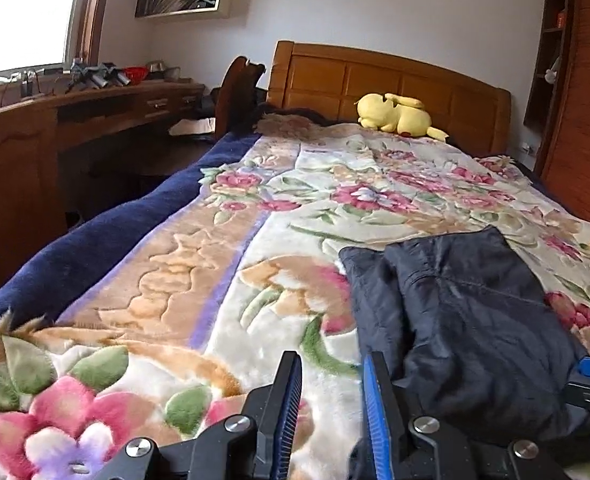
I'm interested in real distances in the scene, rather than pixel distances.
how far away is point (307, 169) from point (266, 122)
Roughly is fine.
Roughly 0.6 meters.
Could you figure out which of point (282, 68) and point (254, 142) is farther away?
Point (282, 68).
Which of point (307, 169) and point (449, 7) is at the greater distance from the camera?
Point (449, 7).
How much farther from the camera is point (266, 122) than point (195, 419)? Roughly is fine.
Roughly 1.2 meters.
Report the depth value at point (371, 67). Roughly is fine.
Roughly 1.6 meters.
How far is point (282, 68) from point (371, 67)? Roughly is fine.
Roughly 0.5 meters.
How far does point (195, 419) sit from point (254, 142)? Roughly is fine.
Roughly 1.0 meters.
